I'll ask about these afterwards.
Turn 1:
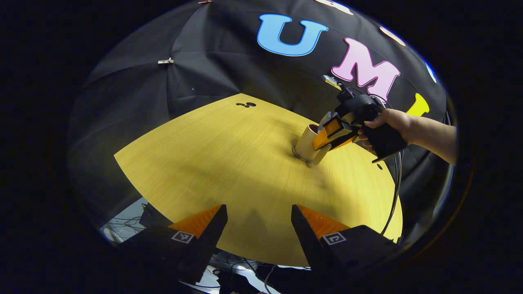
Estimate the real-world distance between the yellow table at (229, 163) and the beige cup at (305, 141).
about 23.0 centimetres
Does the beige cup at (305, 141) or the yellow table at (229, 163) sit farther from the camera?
the beige cup
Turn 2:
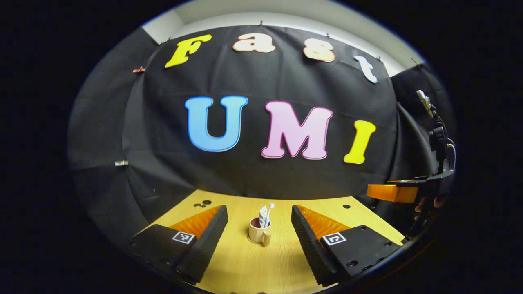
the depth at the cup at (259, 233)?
about 37.4 centimetres
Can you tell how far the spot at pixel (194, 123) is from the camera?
about 61.4 centimetres
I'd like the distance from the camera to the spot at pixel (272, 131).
about 62.9 centimetres
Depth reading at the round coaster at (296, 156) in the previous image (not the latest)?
about 40.2 centimetres
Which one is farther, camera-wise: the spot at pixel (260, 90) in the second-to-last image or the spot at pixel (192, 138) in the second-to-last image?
the spot at pixel (260, 90) in the second-to-last image
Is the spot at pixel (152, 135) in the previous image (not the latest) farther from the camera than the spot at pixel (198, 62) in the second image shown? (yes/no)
no
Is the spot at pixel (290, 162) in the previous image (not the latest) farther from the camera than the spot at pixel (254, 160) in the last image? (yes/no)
no
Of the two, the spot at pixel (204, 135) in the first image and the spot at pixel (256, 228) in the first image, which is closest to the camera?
the spot at pixel (256, 228) in the first image
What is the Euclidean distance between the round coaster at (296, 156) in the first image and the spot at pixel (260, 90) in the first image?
about 49.4 centimetres
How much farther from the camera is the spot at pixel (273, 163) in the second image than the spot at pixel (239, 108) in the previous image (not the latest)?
10.5 centimetres
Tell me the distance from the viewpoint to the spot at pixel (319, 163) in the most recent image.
about 66.2 centimetres
